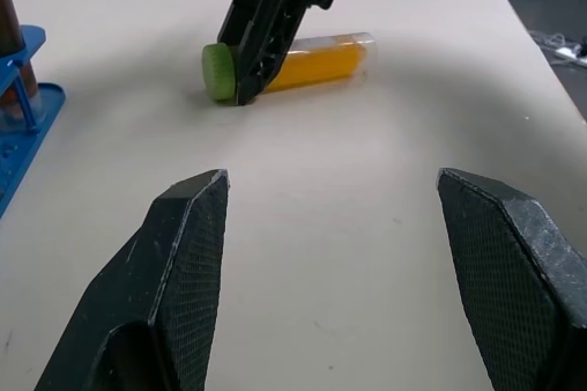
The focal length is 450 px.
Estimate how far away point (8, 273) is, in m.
0.17
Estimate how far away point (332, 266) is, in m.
0.18
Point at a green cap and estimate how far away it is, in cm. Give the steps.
Location: (218, 74)
Edges: (217, 43), (221, 103)
Apparent size = √((221 − 217)² + (103 − 43)²) = 60 px
Real size ≈ 3.5 cm
Depth = focal length × real size / apparent size = 450 × 3.5 / 60 = 26.2 cm
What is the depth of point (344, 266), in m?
0.18
